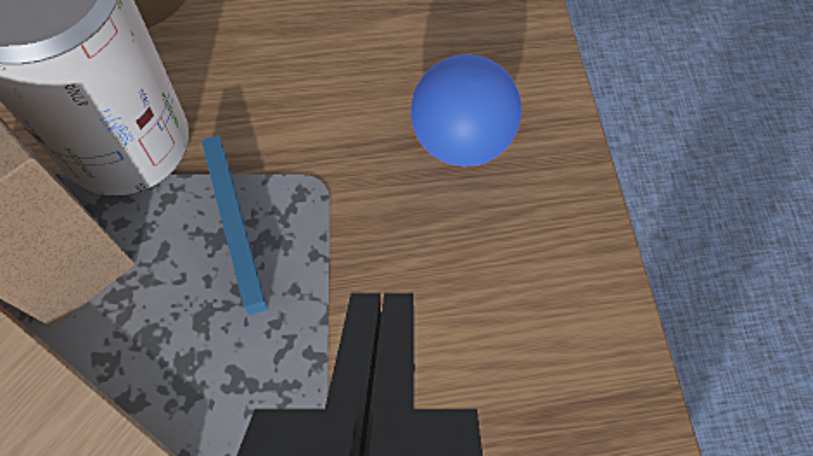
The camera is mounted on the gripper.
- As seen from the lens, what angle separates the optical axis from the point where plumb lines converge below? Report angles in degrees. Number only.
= 22
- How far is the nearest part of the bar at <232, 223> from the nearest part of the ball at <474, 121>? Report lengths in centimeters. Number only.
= 9.5
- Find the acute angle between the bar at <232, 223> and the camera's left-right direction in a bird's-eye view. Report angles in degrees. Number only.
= 71
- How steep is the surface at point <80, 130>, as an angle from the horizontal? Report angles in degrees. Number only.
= 90
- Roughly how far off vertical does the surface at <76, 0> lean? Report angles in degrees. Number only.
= 90
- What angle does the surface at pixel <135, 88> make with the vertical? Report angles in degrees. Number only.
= 0
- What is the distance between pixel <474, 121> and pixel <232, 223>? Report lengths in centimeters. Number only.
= 12.6
